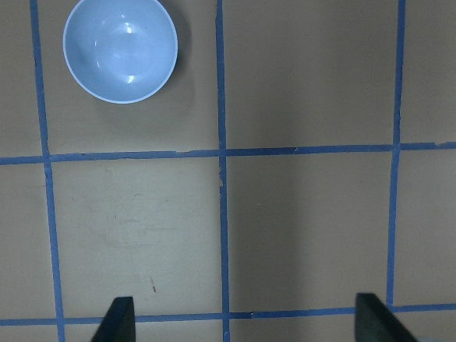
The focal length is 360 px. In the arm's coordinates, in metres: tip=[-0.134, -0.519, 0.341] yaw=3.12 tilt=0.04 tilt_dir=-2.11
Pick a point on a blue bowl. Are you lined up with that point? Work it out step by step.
Blue bowl: pixel (119, 33)
Spot straight below the gripper: (220, 195)
Gap right in the picture ≈ -0.127 m
Gap up in the picture ≈ 0.216 m
Picture right, in the arm's axes = (cos(yaw), sin(yaw)) = (cos(3.12), sin(3.12)) = (-1.000, 0.022)
Picture up, in the arm's axes = (-sin(yaw), cos(yaw)) = (-0.022, -1.000)
Move = gap right × picture right + gap up × picture up = -0.127 × (-1.000, 0.022) + 0.216 × (-0.022, -1.000) = (0.122, -0.219) m
Target = tip + move = (-0.134, -0.519) + (0.122, -0.219) = (-0.012, -0.738) m
Distance to move = √(0.122² + (-0.219)²) = 0.251 m
Lined up (within 0.02 m)? 0.251 ≥ 0.02, so no
